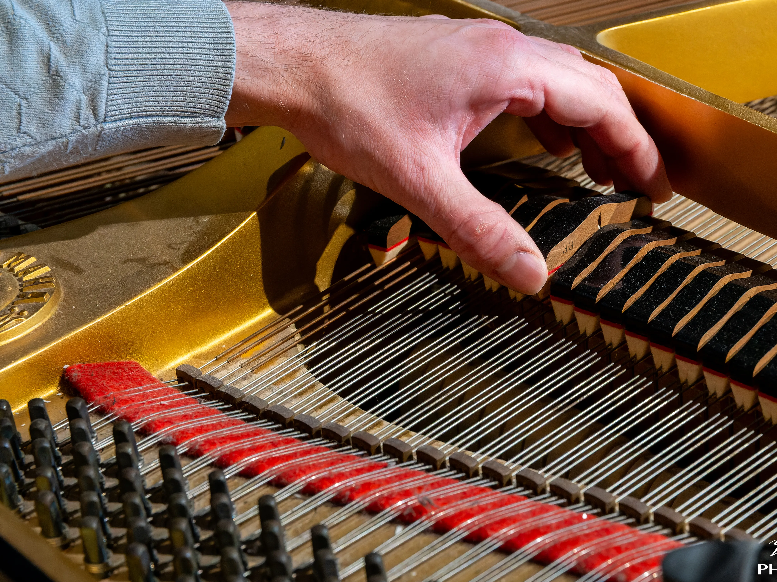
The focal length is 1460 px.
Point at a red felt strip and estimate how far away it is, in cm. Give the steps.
Pixel: (374, 489)
Endpoints: (65, 376), (656, 568)
Apparent size = √((656 − 65)² + (568 − 376)²) = 621 px
Physical size ≈ 24.9 cm
Depth = focal length × physical size ÷ apparent size = 1460 × 24.9 ÷ 621 = 58.5 cm
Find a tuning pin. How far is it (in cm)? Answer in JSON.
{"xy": [142, 577], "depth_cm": 53.4}
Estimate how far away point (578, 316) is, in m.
0.679
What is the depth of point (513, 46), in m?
0.697
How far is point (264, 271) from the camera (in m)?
0.740
